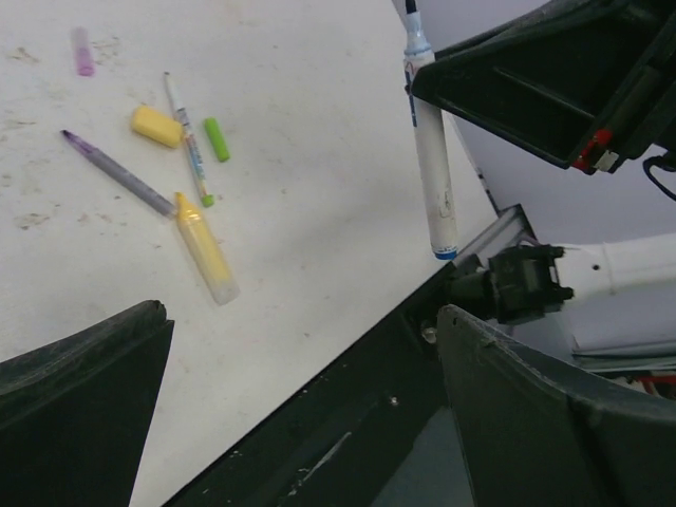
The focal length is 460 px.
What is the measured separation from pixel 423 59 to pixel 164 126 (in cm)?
25.8

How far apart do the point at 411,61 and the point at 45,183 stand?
27.7 cm

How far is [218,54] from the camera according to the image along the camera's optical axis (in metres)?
0.472

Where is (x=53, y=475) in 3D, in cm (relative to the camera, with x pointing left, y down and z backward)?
(5.4, 4.2, -8.2)

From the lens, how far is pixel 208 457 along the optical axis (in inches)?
13.93

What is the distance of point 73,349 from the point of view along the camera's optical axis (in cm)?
9.6

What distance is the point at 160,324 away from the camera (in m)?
0.136

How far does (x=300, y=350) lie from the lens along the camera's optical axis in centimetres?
44.1

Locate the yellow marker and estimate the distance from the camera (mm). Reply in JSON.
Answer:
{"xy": [205, 248], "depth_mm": 390}

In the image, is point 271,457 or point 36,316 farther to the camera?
point 271,457

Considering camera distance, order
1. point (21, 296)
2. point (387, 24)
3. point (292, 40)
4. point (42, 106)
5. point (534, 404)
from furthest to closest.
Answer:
point (387, 24)
point (292, 40)
point (42, 106)
point (21, 296)
point (534, 404)

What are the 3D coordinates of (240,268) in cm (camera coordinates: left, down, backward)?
(9.1, 1.4, -42.1)

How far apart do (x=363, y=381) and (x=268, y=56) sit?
378 millimetres

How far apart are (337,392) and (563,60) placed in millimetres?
351

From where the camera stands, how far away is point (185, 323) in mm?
371

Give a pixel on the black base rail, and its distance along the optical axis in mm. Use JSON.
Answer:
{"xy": [368, 370], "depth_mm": 489}

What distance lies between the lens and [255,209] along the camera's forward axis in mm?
450

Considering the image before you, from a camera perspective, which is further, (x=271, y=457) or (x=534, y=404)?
(x=271, y=457)

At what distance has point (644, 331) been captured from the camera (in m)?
0.781
